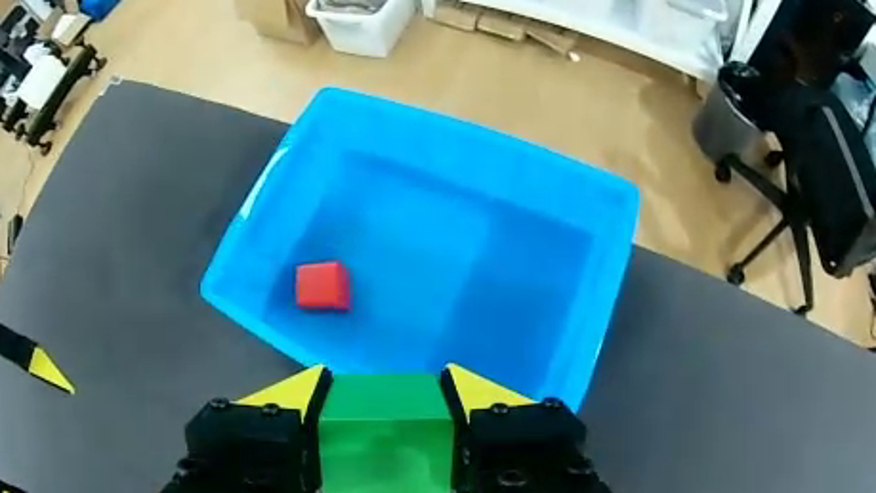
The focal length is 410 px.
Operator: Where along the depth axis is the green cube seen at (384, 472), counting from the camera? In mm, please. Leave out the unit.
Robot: 87
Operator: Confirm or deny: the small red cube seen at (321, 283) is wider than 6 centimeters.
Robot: no
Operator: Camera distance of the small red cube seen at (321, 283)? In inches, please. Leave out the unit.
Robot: 10.1
